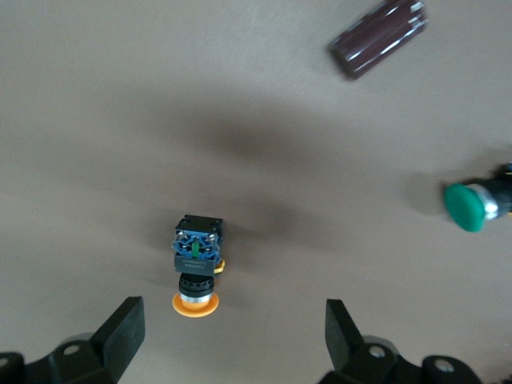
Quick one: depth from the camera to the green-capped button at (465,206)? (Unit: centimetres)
22.5 cm
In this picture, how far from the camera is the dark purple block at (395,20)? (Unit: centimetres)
18.6 cm
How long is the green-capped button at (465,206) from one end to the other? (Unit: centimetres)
3.7 cm
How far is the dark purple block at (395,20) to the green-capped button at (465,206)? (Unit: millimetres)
139 mm
